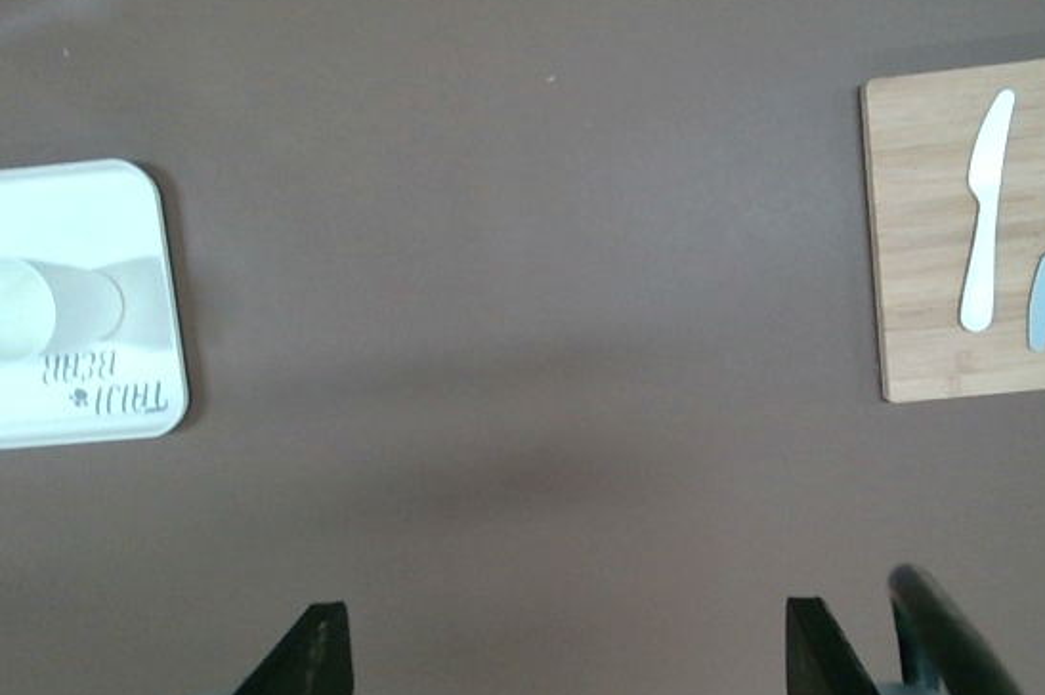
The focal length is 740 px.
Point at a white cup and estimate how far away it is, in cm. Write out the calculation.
Pixel: (58, 308)
Edge pixels: (62, 266), (62, 352)
Apparent span = 352 − 266 = 86 px
True span ≈ 6.3 cm
Distance = focal length × true span ÷ apparent span = 740 × 6.3 ÷ 86 = 54.2 cm
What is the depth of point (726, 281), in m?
0.562
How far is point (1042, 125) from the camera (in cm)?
52.3
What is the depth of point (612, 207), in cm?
56.1
